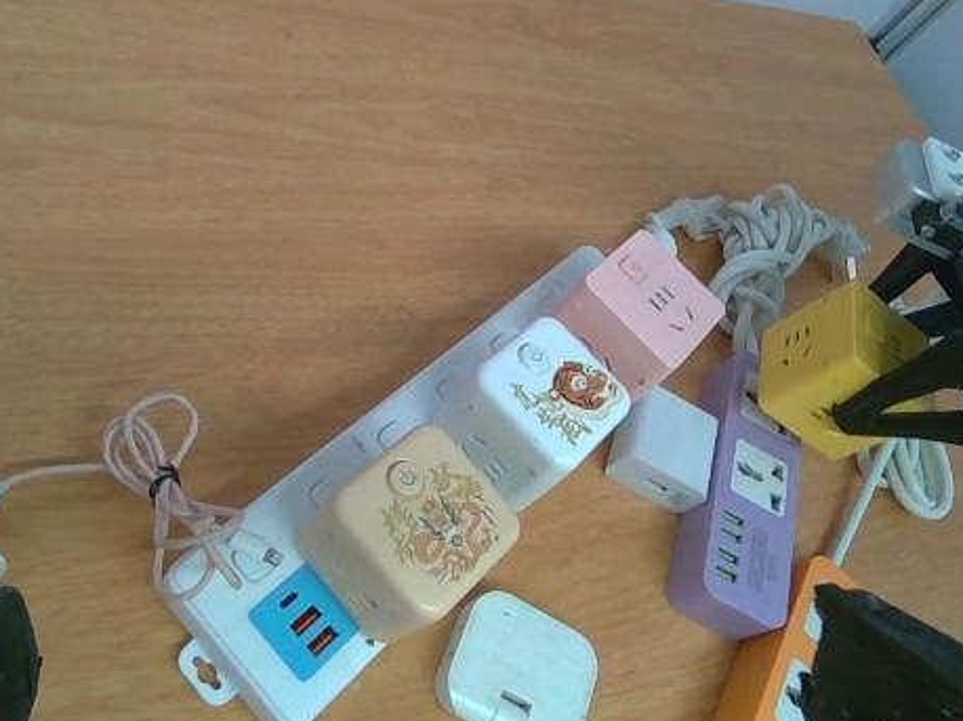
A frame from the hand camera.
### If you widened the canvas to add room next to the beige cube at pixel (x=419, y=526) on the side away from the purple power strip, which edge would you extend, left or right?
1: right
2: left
2

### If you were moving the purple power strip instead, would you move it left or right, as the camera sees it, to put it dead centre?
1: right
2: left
2

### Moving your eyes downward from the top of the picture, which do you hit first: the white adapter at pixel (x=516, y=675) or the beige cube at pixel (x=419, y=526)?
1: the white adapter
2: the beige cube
2

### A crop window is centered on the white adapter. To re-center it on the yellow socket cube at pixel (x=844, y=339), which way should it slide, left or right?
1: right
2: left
1

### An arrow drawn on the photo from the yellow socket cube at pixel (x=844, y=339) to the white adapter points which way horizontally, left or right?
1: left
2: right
1

